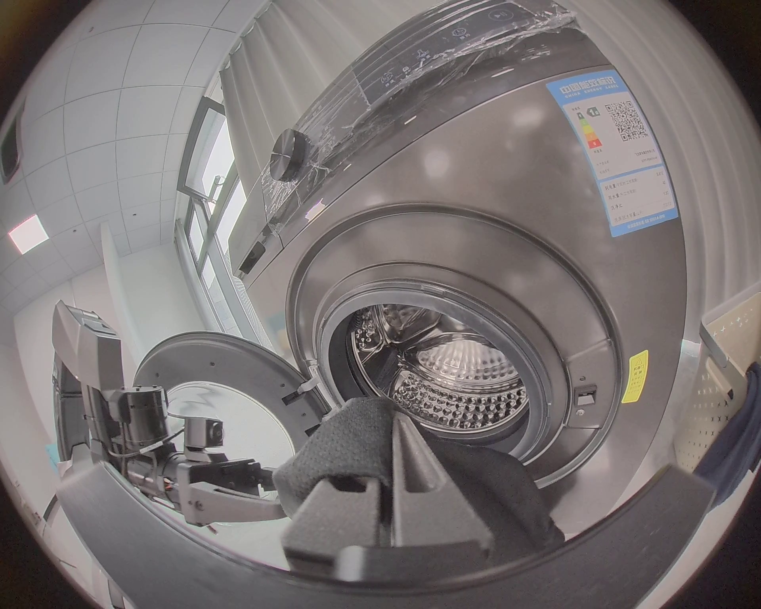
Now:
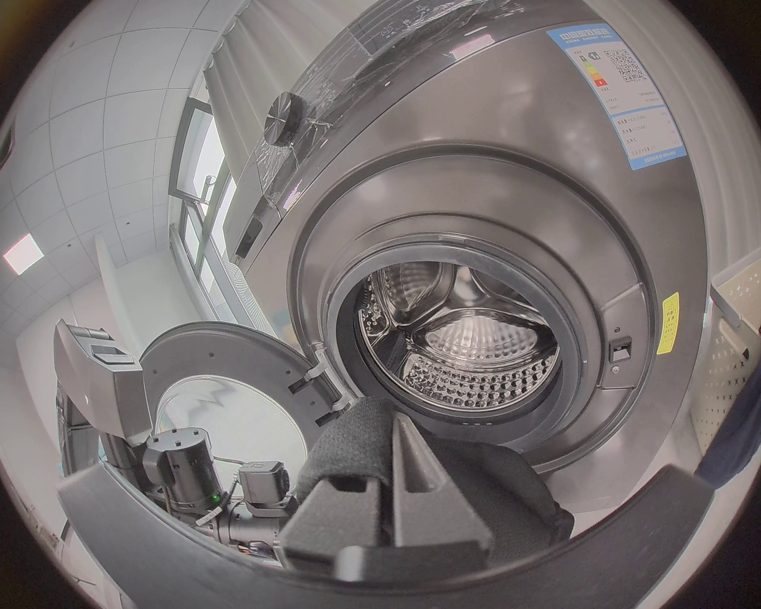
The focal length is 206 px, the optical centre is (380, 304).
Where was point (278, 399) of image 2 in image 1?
[271, 409]
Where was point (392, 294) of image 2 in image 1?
[387, 311]
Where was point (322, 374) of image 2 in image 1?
[314, 388]
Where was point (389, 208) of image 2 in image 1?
[379, 253]
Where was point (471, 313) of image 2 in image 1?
[462, 337]
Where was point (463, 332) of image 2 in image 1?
[454, 353]
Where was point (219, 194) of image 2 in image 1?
[227, 194]
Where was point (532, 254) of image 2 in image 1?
[504, 308]
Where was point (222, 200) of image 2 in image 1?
[229, 201]
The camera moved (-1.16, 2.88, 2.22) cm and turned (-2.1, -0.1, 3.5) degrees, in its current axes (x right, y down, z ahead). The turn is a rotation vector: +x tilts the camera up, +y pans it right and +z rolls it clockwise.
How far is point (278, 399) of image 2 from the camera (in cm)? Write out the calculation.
Match in image 1: (271, 409)
Lens distortion: too large to triangulate
Depth ≈ 29.5 cm
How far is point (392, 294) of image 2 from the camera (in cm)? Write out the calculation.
Match in image 1: (387, 311)
Lens distortion: small
Corrected for the turn = (387, 311) rotated by (2.1, 0.1, -3.5) degrees = (388, 303)
Shift in y = 303 - 294 = 9 px, too small to triangulate
Depth ≈ 58.1 cm
